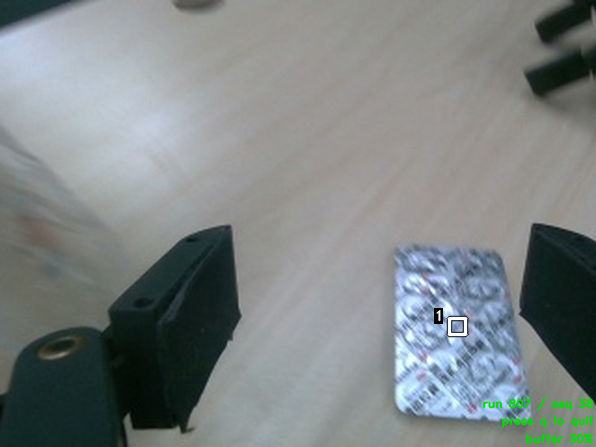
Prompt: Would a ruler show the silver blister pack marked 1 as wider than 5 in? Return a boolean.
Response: False

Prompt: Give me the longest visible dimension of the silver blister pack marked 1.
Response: 3.4 in

